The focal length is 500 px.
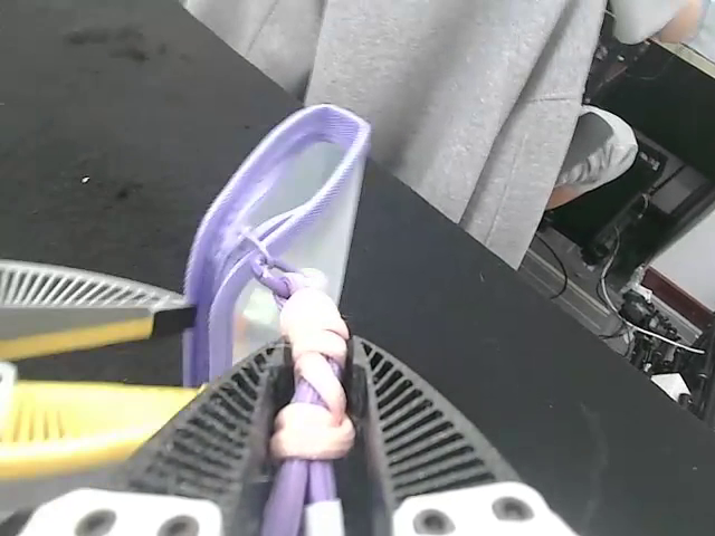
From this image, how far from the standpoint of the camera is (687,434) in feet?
1.404

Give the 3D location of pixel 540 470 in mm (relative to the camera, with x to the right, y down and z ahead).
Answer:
(127, 148, 369)

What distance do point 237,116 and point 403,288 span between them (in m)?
0.227

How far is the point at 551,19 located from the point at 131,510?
531 millimetres

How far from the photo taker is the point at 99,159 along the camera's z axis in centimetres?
40.9

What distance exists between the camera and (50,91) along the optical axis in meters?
0.432

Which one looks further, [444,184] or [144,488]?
[444,184]

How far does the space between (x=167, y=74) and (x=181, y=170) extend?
0.121 meters

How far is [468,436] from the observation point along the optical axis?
3.67 inches

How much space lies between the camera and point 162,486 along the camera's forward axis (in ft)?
0.265

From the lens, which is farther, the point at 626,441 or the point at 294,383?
the point at 626,441

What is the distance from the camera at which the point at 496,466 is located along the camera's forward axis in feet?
0.283

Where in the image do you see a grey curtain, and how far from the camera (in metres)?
(468, 101), 0.542 metres

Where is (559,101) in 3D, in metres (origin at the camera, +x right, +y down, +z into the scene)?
(0.202, -0.175, 0.530)

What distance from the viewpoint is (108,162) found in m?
0.410

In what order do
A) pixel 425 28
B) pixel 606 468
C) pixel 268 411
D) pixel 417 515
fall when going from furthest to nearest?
pixel 425 28, pixel 606 468, pixel 268 411, pixel 417 515

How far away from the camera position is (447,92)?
0.552m

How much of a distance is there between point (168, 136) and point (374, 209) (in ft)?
0.629
